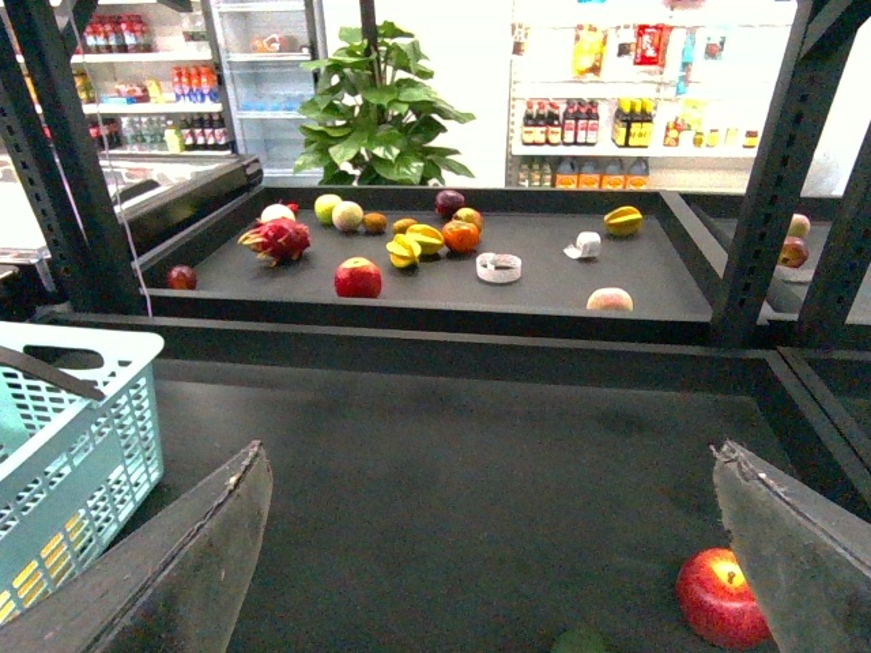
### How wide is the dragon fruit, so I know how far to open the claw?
9.4 cm

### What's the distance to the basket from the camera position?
51.0 cm

